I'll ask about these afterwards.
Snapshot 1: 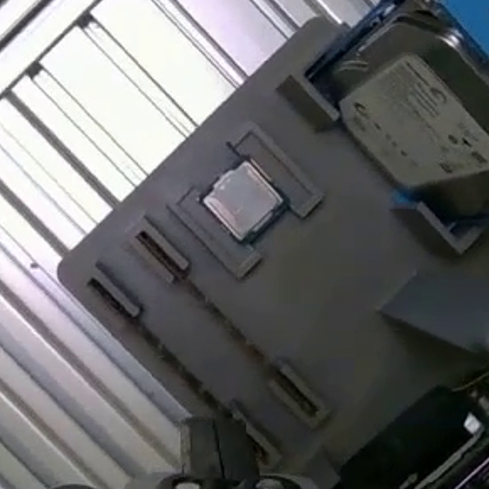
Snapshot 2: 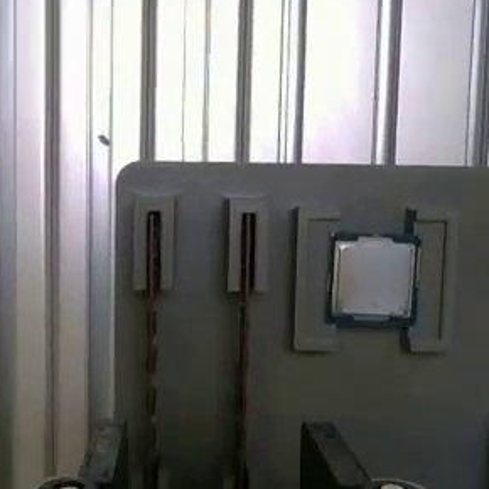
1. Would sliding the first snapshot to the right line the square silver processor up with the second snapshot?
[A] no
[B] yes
[B]
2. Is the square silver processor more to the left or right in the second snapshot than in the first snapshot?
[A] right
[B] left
[A]
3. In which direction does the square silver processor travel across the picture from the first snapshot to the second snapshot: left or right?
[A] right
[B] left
[A]
